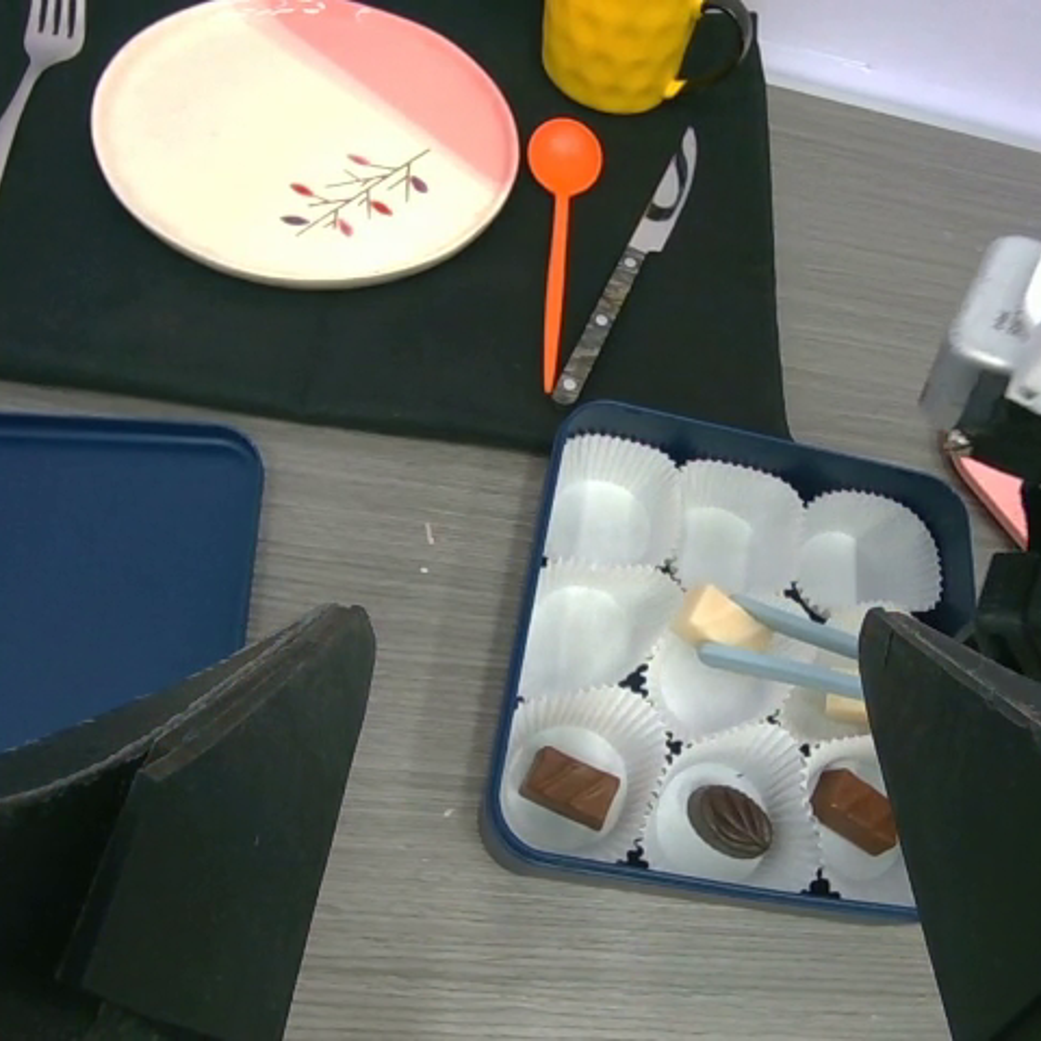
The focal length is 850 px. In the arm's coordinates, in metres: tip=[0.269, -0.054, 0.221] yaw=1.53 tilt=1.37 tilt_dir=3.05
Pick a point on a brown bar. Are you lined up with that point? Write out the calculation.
Brown bar: pixel (567, 786)
Going straight down, the gripper lands at: (509, 817)
Gap right in the image ≈ 0.021 m
Gap up in the image ≈ 0.011 m
Image right, in the arm's axes = (cos(yaw), sin(yaw)) = (cos(1.53), sin(1.53)) = (0.041, 0.999)
Image up, in the arm's axes = (-sin(yaw), cos(yaw)) = (-0.999, 0.041)
Move = gap right · image right + gap up · image up = 0.021 · (0.041, 0.999) + 0.011 · (-0.999, 0.041) = (-0.010, 0.021) m
Goal = tip + move = (0.269, -0.054) + (-0.010, 0.021) = (0.259, -0.033) m
Distance to move = √((-0.010)² + 0.021²) = 0.023 m
Lined up (within 0.02 m)? 0.023 ≥ 0.02, so no
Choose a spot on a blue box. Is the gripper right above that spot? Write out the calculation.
Blue box: pixel (816, 471)
Going straight down, the gripper lands at: (509, 817)
Gap right in the image ≈ 0.126 m
Gap up in the image ≈ 0.147 m
Image right, in the arm's axes = (cos(yaw), sin(yaw)) = (cos(1.53), sin(1.53)) = (0.041, 0.999)
Image up, in the arm's axes = (-sin(yaw), cos(yaw)) = (-0.999, 0.041)
Move = gap right · image right + gap up · image up = 0.126 · (0.041, 0.999) + 0.147 · (-0.999, 0.041) = (-0.142, 0.132) m
Goal = tip + move = (0.269, -0.054) + (-0.142, 0.132) = (0.127, 0.078) m
Distance to move = √((-0.142)² + 0.132²) = 0.194 m
Lined up (within 0.02 m)? 0.194 ≥ 0.02, so no
